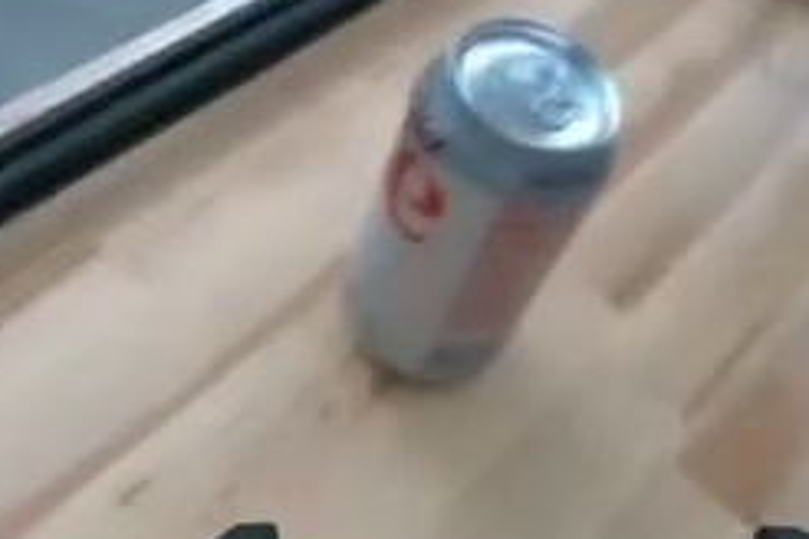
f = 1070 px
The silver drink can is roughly 6.0 cm across.
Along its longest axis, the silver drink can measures 12.8 cm.
